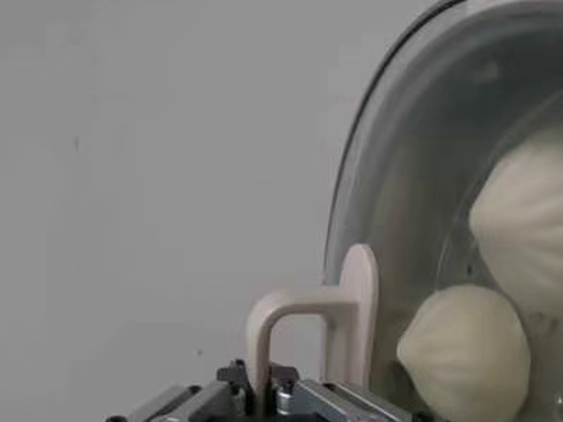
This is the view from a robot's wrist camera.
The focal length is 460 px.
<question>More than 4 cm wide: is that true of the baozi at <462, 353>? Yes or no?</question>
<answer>Yes</answer>
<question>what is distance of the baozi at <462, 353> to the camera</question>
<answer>23.2 cm</answer>
